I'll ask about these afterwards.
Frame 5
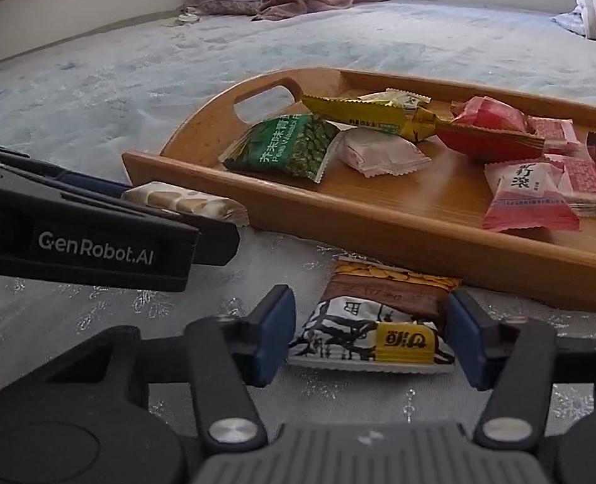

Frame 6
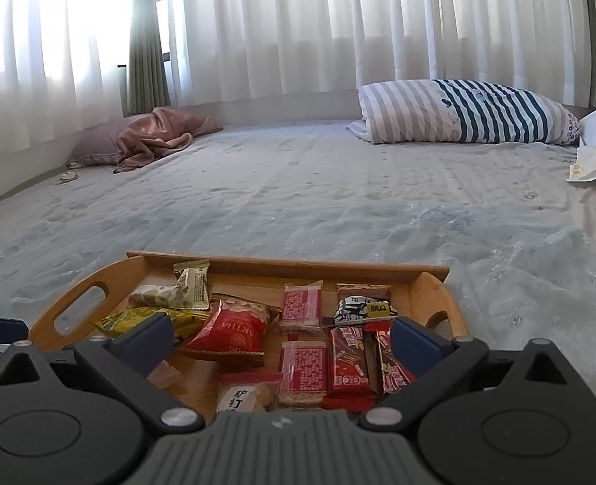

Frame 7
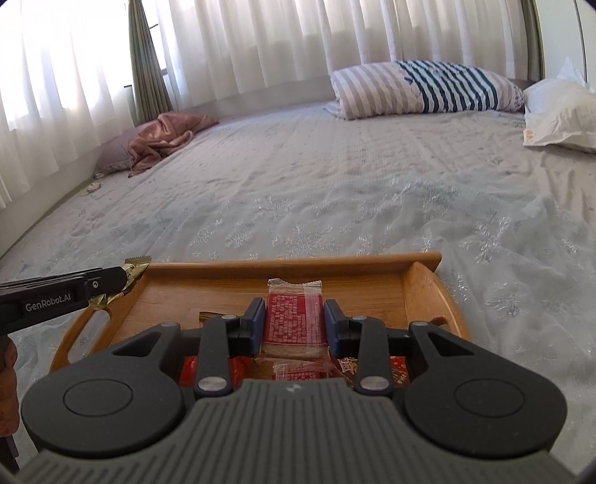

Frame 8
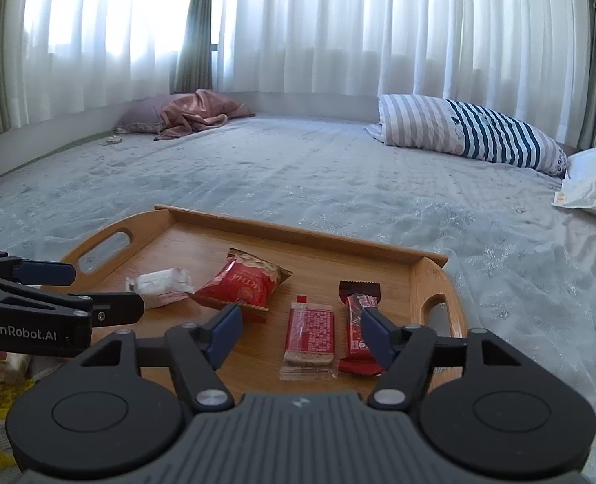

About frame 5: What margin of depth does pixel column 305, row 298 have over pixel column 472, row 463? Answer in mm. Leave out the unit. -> 140
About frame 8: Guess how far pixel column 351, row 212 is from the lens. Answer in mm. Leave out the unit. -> 458
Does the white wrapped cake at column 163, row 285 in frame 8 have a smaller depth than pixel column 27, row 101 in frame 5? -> Yes.
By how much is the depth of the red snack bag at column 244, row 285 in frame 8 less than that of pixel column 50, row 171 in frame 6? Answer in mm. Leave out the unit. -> 903
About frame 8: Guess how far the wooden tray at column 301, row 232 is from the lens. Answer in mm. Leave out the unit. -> 347
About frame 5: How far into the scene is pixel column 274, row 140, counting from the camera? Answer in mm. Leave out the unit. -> 280
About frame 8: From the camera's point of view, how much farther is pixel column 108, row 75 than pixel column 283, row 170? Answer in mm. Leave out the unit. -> 367
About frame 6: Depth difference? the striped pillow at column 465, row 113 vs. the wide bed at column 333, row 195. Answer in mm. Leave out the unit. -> 438
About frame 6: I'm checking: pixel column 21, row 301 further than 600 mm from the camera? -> No.
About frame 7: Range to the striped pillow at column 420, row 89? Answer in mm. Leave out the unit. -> 895
